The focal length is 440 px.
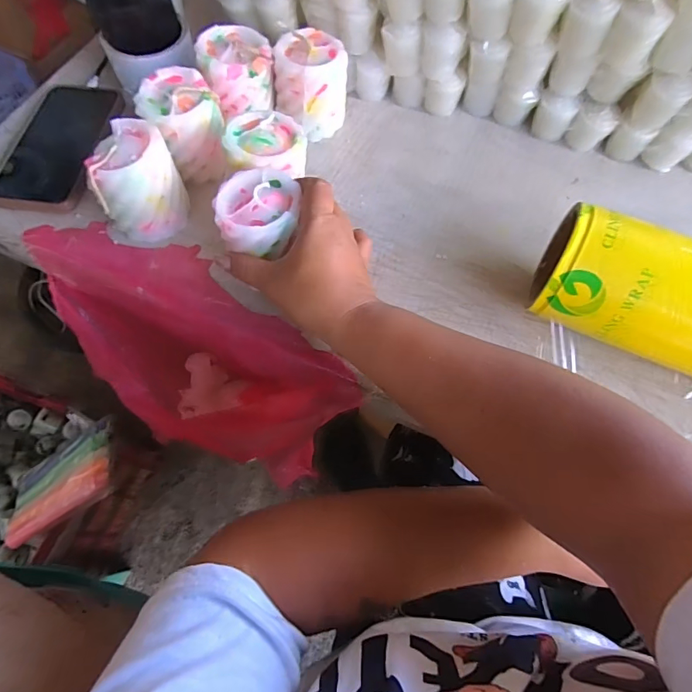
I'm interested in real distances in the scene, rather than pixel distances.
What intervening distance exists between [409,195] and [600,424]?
11.35 inches

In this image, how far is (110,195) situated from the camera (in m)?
0.35

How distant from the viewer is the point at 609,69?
1.252ft

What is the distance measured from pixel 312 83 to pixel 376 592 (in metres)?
0.41

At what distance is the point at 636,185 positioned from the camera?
44.3 centimetres

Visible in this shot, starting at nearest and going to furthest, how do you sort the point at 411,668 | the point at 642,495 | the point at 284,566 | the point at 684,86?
the point at 642,495
the point at 411,668
the point at 284,566
the point at 684,86

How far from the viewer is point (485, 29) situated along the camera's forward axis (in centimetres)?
37.7

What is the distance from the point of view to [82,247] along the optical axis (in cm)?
38.9

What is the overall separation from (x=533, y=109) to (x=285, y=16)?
0.26 metres

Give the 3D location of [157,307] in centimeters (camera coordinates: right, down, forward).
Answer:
(-16.5, -3.4, 38.5)

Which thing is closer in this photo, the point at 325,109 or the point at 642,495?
the point at 642,495

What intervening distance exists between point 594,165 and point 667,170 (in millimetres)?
73

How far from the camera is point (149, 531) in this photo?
1.01 meters

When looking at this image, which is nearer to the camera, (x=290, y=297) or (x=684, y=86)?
(x=290, y=297)

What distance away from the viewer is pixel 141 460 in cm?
100.2

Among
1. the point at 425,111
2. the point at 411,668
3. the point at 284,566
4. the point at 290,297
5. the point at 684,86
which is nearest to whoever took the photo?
the point at 411,668

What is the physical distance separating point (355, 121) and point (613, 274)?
310 millimetres

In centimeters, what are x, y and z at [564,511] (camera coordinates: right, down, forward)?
(10.9, 8.2, 21.9)

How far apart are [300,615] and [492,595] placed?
0.759ft

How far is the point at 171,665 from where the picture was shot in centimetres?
20.3

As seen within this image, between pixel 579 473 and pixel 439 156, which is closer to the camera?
pixel 579 473

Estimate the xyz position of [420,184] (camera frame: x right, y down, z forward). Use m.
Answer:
(0.072, -0.157, 0.430)

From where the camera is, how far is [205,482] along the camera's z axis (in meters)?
1.03
